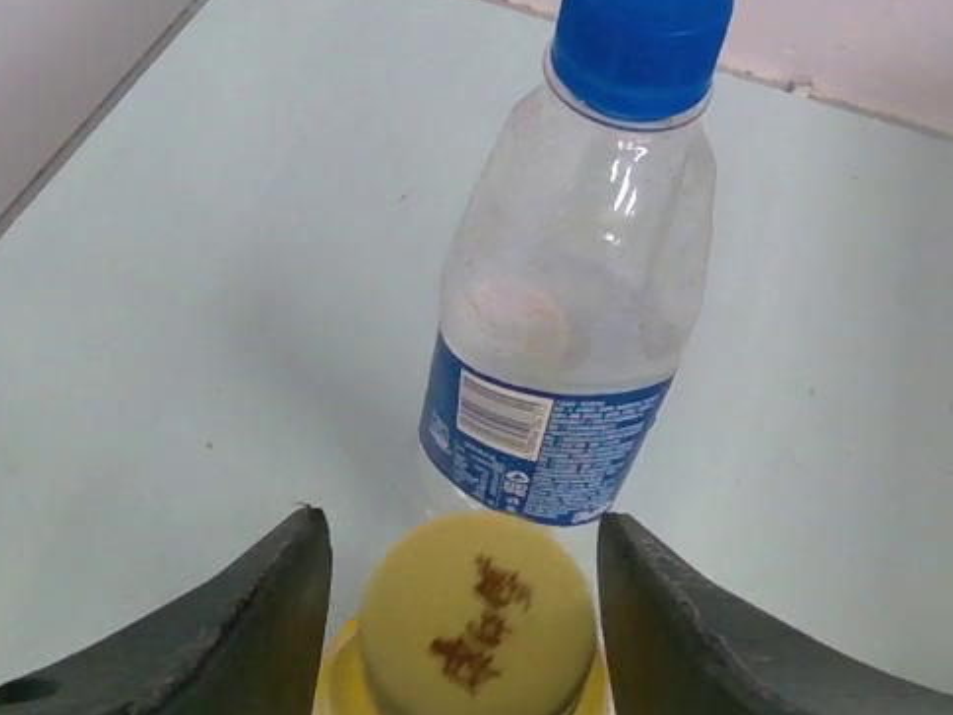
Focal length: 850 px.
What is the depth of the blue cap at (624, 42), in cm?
14.4
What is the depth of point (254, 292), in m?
0.392
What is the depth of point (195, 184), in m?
0.422
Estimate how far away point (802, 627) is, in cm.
33.4
